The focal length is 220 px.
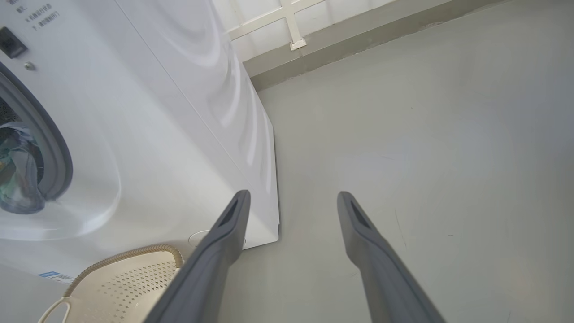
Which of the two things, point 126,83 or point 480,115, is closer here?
point 126,83

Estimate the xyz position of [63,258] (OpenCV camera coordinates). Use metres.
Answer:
(-0.429, 0.191, 0.398)

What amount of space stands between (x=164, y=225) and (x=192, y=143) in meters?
0.180

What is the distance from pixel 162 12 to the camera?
23.8 cm

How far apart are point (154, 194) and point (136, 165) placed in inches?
2.13

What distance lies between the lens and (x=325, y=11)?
2.627 feet

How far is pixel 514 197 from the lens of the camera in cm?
31.2

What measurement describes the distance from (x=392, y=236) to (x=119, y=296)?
1.778 ft

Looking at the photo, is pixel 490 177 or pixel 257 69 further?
pixel 257 69

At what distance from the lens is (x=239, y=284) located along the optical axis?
38.8 cm

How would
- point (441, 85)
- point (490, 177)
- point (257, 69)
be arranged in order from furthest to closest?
1. point (257, 69)
2. point (441, 85)
3. point (490, 177)

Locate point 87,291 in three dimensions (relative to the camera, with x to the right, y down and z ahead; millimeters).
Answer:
(-373, 248, 391)

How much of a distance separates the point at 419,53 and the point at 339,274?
0.614 meters

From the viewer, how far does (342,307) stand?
1.019ft

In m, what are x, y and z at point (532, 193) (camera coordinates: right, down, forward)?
(0.357, 0.050, 0.305)

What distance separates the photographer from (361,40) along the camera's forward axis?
71.2cm

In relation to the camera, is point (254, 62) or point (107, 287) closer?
point (107, 287)

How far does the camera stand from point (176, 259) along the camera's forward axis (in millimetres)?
336

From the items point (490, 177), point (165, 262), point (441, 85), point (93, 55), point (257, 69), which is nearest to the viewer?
point (93, 55)

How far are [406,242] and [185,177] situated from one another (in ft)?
1.072

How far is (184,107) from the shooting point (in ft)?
0.759

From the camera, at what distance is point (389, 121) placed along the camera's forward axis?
0.493m

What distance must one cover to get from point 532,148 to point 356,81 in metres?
0.409
